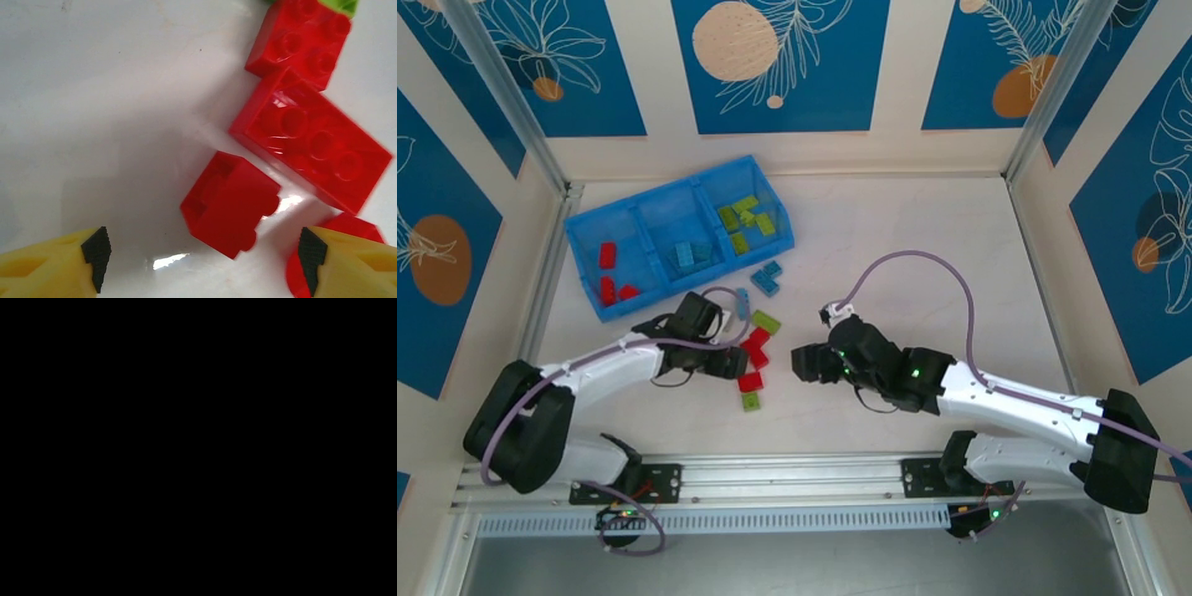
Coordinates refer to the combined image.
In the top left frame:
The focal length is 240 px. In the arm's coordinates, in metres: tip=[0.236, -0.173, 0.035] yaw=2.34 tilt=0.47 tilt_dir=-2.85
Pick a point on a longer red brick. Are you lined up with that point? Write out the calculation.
Longer red brick: pixel (310, 146)
Where the gripper would land: (203, 239)
Offset right in the picture ≈ 0.044 m
Offset up in the picture ≈ 0.035 m
Picture right, in the arm's axes = (cos(yaw), sin(yaw)) = (cos(2.34), sin(2.34)) = (-0.696, 0.718)
Picture up, in the arm's axes = (-sin(yaw), cos(yaw)) = (-0.718, -0.696)
Move = offset right × picture right + offset up × picture up = 0.044 × (-0.696, 0.718) + 0.035 × (-0.718, -0.696) = (-0.056, 0.007) m
New position = tip + move = (0.236, -0.173) + (-0.056, 0.007) = (0.180, -0.166) m
Length of the move = √((-0.056)² + 0.007²) = 0.056 m
Lined up (within 0.02 m)? 0.056 ≥ 0.02, so no
